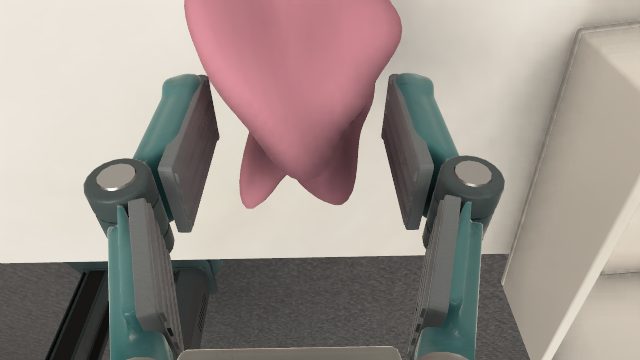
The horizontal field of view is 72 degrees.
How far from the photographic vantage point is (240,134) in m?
0.297

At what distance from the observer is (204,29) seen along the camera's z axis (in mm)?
107

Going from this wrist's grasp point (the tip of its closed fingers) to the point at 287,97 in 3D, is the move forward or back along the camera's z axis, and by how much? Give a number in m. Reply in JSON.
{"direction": "back", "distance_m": 0.022}

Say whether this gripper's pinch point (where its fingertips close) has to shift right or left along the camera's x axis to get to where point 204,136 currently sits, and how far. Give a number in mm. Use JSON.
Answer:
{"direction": "left", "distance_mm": 29}

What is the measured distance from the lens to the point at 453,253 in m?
0.086

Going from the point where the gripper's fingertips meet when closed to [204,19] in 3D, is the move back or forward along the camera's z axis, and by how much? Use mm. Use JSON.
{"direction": "back", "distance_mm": 28}

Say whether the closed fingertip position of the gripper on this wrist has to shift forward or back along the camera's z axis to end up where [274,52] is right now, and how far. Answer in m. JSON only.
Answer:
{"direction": "back", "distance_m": 0.019}

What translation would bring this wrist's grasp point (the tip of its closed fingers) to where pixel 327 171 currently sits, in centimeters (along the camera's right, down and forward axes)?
(0.9, 1.3, 0.3)

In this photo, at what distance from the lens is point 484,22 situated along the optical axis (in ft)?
0.813

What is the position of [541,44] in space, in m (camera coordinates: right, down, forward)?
(0.130, -0.080, 0.258)

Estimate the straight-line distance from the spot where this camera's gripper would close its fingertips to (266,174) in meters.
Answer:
0.029

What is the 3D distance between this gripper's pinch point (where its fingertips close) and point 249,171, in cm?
3.4

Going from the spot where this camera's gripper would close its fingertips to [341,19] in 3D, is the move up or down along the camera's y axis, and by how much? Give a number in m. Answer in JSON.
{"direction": "up", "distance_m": 0.026}

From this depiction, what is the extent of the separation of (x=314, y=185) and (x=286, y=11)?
5.4cm

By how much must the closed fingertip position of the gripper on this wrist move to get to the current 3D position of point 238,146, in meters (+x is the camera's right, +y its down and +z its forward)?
(-0.050, -0.007, 0.169)

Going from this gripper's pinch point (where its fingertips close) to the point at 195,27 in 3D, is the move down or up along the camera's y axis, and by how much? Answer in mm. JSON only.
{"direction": "up", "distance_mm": 21}

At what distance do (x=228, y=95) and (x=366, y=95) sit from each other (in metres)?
0.038

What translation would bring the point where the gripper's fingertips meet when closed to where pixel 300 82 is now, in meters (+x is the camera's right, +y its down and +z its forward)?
(0.001, -0.010, -0.020)

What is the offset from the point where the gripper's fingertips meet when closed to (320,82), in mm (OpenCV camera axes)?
(6, -10, -21)

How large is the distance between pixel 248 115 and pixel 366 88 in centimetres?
3.3
